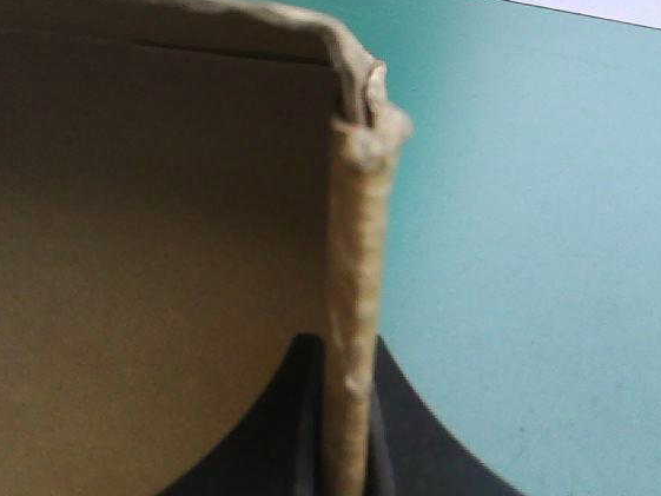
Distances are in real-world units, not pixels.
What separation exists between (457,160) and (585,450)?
0.526ft

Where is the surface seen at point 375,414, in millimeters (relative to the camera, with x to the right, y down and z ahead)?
(7, 25, 88)

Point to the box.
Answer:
[133, 263]

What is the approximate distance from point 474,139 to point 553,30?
0.125m

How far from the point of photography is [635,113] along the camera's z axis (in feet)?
1.133

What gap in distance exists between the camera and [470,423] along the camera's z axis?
24.0cm

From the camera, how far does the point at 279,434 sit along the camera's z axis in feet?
0.270

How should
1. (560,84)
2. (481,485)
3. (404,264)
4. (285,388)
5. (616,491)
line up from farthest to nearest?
(560,84) → (404,264) → (616,491) → (285,388) → (481,485)

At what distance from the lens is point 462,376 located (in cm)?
25.2

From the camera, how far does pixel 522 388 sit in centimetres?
24.9

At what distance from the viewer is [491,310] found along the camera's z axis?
270 millimetres

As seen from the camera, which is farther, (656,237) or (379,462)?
(656,237)

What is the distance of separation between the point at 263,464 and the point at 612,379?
0.716 ft

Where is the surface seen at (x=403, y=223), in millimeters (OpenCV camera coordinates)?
(38, -13, 301)

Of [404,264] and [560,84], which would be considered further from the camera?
[560,84]

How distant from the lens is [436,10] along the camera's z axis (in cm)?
41.1

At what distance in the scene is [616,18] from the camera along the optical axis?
0.402 metres

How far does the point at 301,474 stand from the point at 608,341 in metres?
0.226
